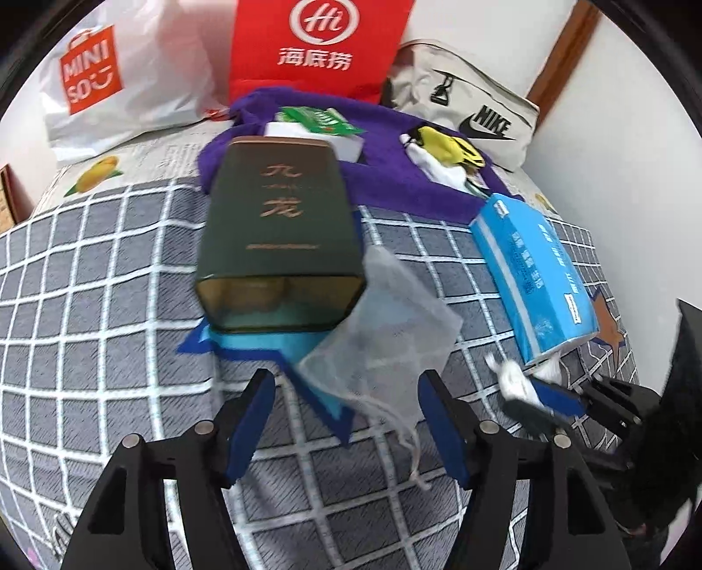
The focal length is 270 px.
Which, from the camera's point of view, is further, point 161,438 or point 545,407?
point 545,407

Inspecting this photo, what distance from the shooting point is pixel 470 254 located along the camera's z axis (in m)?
0.244

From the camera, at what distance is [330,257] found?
11.7 centimetres

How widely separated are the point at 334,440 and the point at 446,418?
75 mm

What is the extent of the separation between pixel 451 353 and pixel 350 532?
0.447ft

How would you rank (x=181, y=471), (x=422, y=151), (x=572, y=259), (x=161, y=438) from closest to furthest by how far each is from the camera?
(x=181, y=471)
(x=161, y=438)
(x=422, y=151)
(x=572, y=259)

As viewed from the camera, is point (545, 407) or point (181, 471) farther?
point (545, 407)

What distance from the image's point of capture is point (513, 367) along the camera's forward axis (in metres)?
0.157

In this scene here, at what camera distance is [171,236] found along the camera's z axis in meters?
0.158

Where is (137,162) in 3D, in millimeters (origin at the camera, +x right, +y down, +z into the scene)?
(-229, -156, 199)

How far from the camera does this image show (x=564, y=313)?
0.523 feet

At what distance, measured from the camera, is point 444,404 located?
86 millimetres

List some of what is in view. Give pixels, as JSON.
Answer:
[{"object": "mesh pouch", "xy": [386, 333]}]

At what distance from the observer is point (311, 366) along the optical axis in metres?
0.149

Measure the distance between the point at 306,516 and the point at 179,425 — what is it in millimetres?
82

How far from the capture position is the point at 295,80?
27.2 centimetres

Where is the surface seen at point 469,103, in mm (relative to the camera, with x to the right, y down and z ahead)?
(204, -332, 318)

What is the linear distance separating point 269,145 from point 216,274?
10.4 cm
